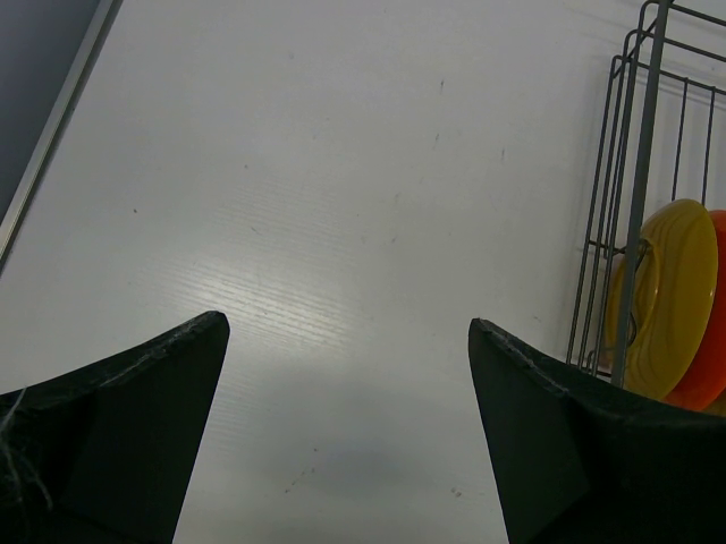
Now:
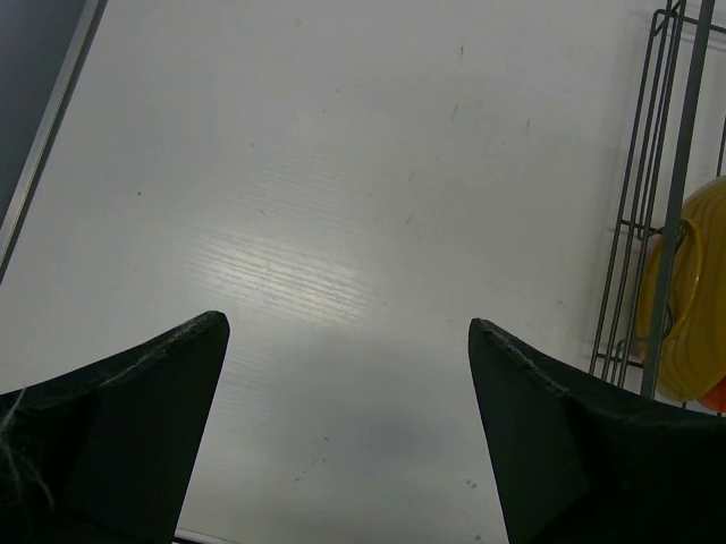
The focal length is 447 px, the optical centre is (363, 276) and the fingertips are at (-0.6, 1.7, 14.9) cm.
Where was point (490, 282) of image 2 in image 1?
[472, 298]
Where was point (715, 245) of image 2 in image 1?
[671, 261]
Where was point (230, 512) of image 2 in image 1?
[218, 525]
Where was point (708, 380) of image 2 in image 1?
[668, 382]
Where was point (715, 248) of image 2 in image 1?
[671, 263]
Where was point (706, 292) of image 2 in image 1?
[664, 303]
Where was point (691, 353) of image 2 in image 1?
[653, 359]
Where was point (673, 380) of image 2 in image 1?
[638, 385]
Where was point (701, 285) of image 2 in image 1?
[660, 297]
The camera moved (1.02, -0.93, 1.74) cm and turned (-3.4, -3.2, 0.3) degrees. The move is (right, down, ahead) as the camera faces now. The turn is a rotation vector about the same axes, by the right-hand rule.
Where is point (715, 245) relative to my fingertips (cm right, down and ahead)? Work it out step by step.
Same point in image 1: (671, 261)
Lens distortion: small
With the camera's turn undone = (671, 261) rotated by (3.4, 3.2, -0.3) degrees = (711, 231)
Shift in y = 231 − 245 = -14 px
Pixels from centre = 231 − 276 = -45 px
Depth = (focal length × move down − pixels from centre × move ahead) ÷ shift = (447 × (-0.93) − (-45) × 1.74) ÷ (-14) = (-415.71 − (-78.3)) ÷ (-14) = -337.41 ÷ (-14) = 24.1 cm
Right of the camera ≈ 19.3 cm
Down from the camera ≈ -1.7 cm
From the fingertips = (right, down, depth) − fingertips = (19.3, -1.7, 24.1) − (-0.6, 1.7, 14.9) = (19.9, -3.4, 9.2) cm
Between the fingers? no
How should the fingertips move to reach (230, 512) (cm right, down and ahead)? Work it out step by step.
Same point in image 1: (218, 525)
Lens distortion: small
With the camera's turn undone = (218, 525) rotated by (3.4, 3.2, -0.3) degrees = (250, 488)
Shift in y = 488 − 512 = -24 px
Pixels from centre = 488 − 276 = 212 px
Depth = (focal length × move down − pixels from centre × move ahead) ÷ shift = (447 × (-0.93) − 212 × 1.74) ÷ (-24) = (-415.71 − 368.88) ÷ (-24) = -784.59 ÷ (-24) = 32.7 cm
Right of the camera ≈ -9.8 cm
Down from the camera ≈ 17.5 cm
From the fingertips = (right, down, depth) − fingertips = (-9.8, 17.5, 32.7) − (-0.6, 1.7, 14.9) = (-9.2, 15.8, 17.8) cm
Between the fingers? no
